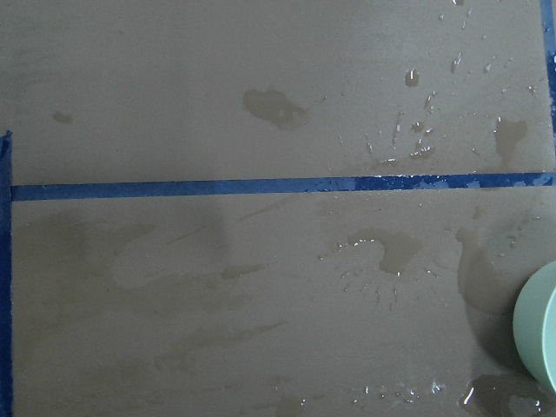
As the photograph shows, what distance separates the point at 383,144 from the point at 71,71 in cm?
22.1

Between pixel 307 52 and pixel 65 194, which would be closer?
pixel 65 194

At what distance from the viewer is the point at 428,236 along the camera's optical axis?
0.291 meters

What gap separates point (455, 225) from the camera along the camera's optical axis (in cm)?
29.4

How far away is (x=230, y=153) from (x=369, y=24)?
0.140 meters

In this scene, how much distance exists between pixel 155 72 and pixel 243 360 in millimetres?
205

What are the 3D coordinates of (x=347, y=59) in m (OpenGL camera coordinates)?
(0.050, 0.109, -0.292)

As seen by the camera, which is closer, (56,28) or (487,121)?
(56,28)

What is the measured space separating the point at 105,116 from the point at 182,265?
11.2cm

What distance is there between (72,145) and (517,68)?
0.327 metres

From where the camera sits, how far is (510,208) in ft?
0.981

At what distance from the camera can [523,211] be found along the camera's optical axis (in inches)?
11.80

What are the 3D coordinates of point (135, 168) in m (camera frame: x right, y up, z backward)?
(-0.096, 0.028, -0.272)

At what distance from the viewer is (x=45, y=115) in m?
0.268

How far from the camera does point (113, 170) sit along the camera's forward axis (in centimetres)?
27.0

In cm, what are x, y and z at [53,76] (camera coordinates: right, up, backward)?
(-15.1, 9.0, -27.0)

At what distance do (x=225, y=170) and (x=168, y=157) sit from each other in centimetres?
4.0

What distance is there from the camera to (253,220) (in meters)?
0.278

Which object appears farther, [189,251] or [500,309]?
[500,309]

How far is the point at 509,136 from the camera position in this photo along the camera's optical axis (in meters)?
0.302

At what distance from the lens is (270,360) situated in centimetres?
27.4
